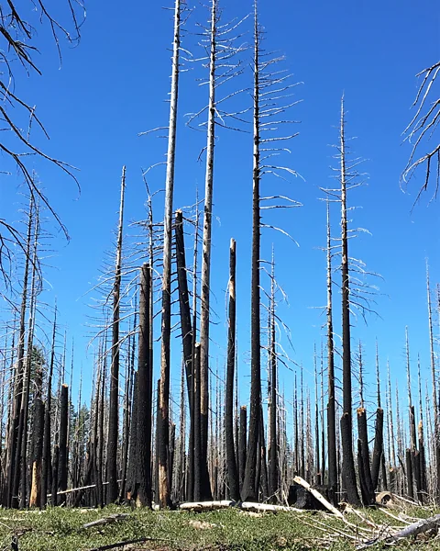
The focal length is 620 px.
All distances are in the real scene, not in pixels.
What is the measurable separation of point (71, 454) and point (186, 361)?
101ft

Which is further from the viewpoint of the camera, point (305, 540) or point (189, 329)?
point (189, 329)

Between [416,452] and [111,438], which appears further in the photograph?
[416,452]

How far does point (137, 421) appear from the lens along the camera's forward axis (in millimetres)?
13609

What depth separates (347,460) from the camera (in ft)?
55.5

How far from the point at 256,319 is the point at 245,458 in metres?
4.18

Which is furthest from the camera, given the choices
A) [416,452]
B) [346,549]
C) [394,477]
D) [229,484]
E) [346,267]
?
[394,477]

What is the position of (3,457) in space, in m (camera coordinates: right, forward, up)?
(-8.66, 24.94, -7.26)

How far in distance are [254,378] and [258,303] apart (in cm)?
190

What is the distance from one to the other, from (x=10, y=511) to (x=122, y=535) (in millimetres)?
6547

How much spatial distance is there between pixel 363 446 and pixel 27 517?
408 inches

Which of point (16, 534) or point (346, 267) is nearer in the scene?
point (16, 534)

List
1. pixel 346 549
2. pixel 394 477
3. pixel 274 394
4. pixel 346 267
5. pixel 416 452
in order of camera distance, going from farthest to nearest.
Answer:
pixel 394 477
pixel 416 452
pixel 274 394
pixel 346 267
pixel 346 549

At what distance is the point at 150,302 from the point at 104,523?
7060 millimetres

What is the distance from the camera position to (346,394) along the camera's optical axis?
701 inches

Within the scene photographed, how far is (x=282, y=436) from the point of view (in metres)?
41.5

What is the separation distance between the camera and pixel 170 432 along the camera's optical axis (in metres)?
28.4

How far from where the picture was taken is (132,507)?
12930 mm

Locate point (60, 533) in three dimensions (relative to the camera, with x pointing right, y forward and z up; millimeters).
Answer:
(-2194, 8617, -3547)

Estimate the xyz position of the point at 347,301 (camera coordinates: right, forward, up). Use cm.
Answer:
(378, 1847, -77)

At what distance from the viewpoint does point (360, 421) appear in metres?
18.4

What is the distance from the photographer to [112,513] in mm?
10914

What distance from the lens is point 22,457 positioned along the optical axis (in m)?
22.0
